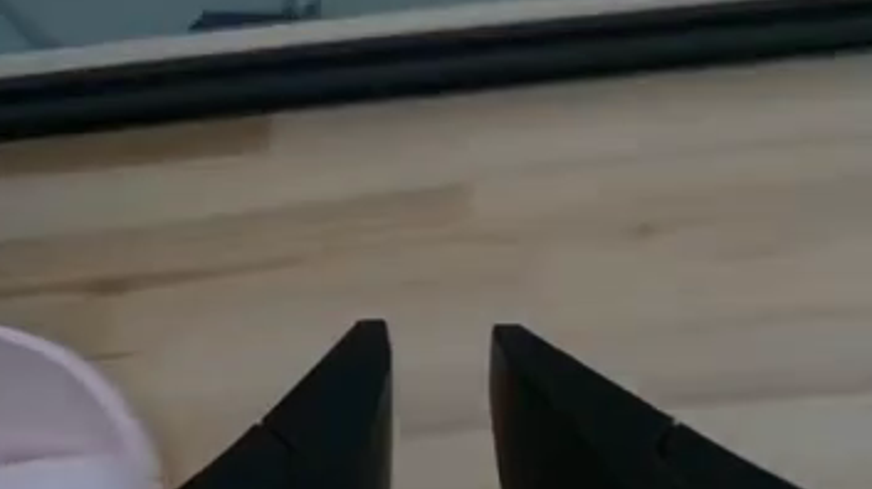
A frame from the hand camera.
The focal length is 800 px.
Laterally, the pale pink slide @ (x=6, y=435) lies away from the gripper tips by 12.9 cm left.
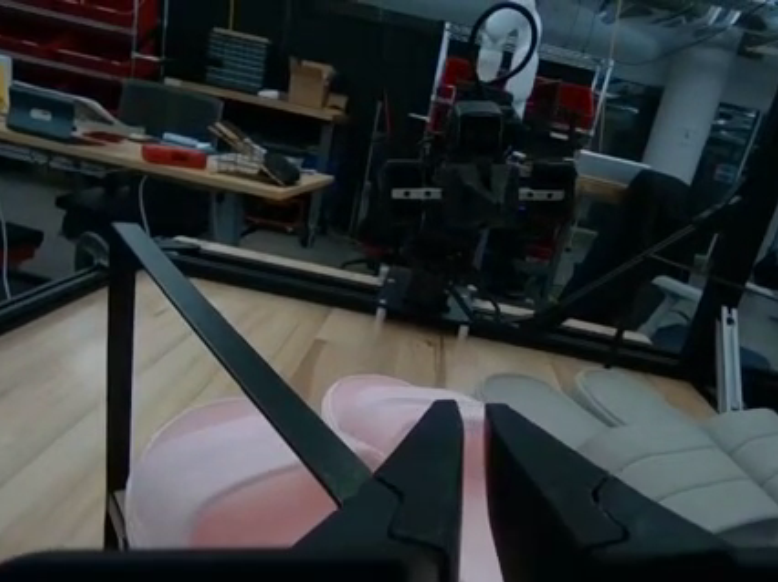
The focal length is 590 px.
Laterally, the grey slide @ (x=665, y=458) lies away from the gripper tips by 12.3 cm right.
